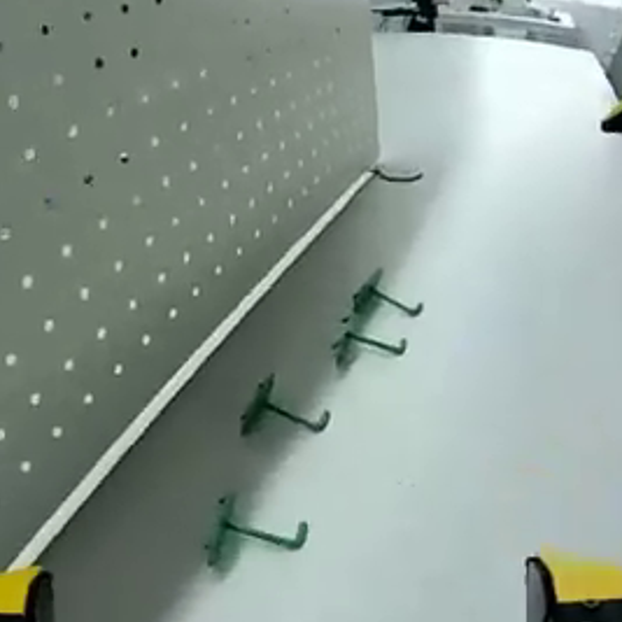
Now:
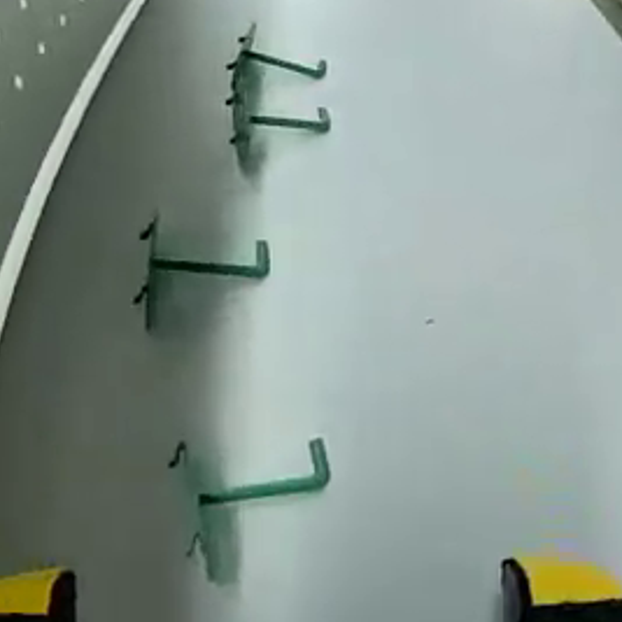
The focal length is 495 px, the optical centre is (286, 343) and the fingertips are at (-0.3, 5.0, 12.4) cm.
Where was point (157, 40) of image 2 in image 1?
[323, 257]
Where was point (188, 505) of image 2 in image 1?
[217, 523]
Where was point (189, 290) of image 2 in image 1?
[275, 424]
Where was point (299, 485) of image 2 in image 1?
[283, 541]
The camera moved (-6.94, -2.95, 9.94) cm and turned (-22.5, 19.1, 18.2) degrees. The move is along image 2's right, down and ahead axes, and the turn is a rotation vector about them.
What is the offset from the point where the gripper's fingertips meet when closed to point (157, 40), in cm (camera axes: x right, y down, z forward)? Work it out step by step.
Same point in image 1: (323, 257)
Lens distortion: too large to triangulate
Estimated depth ~ 24.1 cm
Right of the camera ~ -7.5 cm
Down from the camera ~ -17.6 cm
Offset = (right, down, depth) - fingertips = (-7.5, -17.6, 24.1) - (-0.3, 5.0, 12.4) = (-7.2, -22.6, 11.7) cm
Is that point where the fingertips would close? no
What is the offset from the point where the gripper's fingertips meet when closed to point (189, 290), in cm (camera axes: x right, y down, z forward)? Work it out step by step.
Same point in image 1: (275, 424)
Lens distortion: small
Without the rotation = (275, 424) rotated by (22.5, -19.1, -18.2) degrees = (98, 255)
Disparity in x = 98 - 189 = -91 px
Pixels from centre = 98 - 286 = -188 px
Depth = (focal length * move right - pixels from centre * move ahead) / disparity = (495 * (-6.94) - (-188) * 9.94) / (-91) = (-3435.3 - (-1868.72)) / (-91) = -1566.58 / (-91) = 17.2 cm
Right of the camera = (x - centre x) * depth / focal length = (189 - 286) * 17.2 / 495 = -3.4 cm
Down from the camera = (y - centre y) * depth / focal length = (290 - 343) * 17.2 / 495 = -1.8 cm
Offset = (right, down, depth) - fingertips = (-3.4, -1.8, 17.2) - (-0.3, 5.0, 12.4) = (-3.1, -6.8, 4.8) cm
Is that point where the fingertips would close? no
